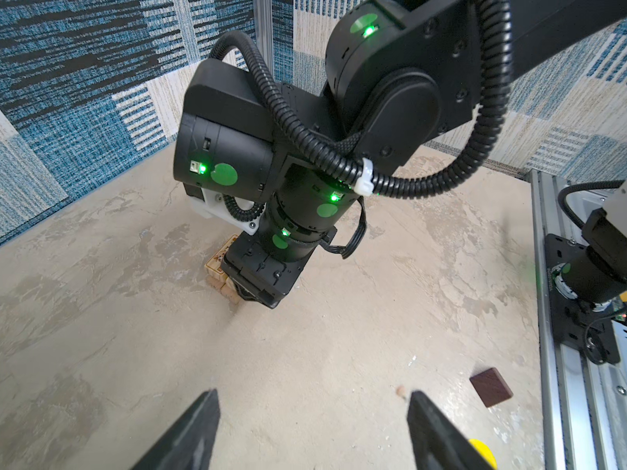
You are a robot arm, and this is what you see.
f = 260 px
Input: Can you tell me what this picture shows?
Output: A black robot arm with green lights and a ridged cable reaches down to a light brown object on a mottled beige surface, with a few small items nearby and patterned blue and white material behind.
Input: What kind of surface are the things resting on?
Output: A mottled beige surface
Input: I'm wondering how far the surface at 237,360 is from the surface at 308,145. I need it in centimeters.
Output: approximately 26.5cm
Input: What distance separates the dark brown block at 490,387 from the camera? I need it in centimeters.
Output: approximately 30.2cm
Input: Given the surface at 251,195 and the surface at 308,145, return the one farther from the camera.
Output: the surface at 251,195
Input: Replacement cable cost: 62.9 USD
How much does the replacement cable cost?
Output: The replacement cable costs 62.9 USD.
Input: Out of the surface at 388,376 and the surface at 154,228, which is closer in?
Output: the surface at 388,376
